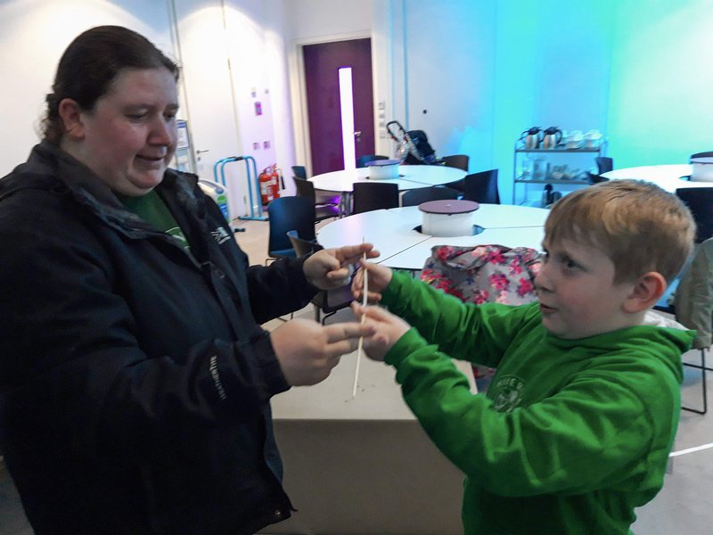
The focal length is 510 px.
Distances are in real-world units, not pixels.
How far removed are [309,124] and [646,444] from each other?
8.33 m

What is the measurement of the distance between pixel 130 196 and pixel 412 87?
6955 millimetres

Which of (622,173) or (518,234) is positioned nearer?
(518,234)

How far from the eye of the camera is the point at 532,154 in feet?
22.2

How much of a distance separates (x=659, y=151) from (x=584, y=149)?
0.97 meters

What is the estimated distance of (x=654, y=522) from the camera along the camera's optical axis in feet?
6.64

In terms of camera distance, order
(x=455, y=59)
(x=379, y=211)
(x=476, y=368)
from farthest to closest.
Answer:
(x=455, y=59) → (x=379, y=211) → (x=476, y=368)

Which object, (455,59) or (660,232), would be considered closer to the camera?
(660,232)

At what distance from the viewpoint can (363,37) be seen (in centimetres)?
771

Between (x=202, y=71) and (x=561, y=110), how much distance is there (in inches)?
181

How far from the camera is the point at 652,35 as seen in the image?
589 cm

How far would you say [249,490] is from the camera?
1.08 meters

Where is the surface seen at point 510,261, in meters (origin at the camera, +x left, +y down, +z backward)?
(-0.66, -0.02, -2.19)

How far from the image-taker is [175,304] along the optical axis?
96 cm

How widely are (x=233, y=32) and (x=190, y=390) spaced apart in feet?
23.4

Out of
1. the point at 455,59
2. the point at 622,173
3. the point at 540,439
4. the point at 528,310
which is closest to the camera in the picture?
the point at 540,439

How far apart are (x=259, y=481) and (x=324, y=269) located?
0.52 metres

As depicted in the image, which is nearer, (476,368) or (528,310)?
(528,310)

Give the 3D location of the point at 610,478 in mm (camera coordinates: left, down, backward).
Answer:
(-394, 328, -797)

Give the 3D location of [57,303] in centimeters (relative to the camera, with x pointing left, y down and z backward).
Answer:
(46, 6, -79)

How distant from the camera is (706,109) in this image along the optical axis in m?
5.77

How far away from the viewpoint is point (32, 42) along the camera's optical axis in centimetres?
440

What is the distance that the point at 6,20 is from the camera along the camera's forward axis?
4.18m
